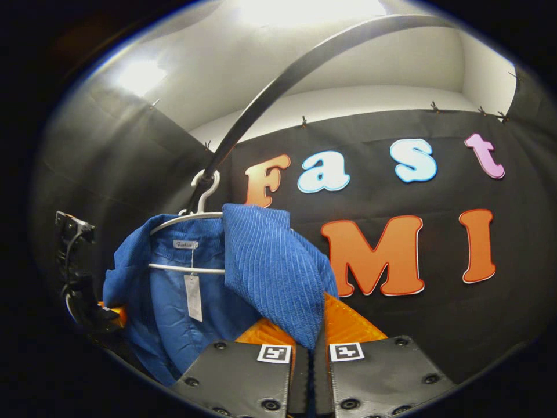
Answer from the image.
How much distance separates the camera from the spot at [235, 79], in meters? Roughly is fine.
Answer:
1.79 meters.
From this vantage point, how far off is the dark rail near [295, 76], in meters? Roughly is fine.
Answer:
0.12 meters.
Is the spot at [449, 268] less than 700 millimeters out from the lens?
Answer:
Yes.
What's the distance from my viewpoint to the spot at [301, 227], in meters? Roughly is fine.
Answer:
0.74 meters.
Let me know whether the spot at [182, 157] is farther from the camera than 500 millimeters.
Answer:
Yes.
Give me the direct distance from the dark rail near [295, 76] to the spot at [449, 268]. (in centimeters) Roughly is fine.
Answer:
68 centimeters.
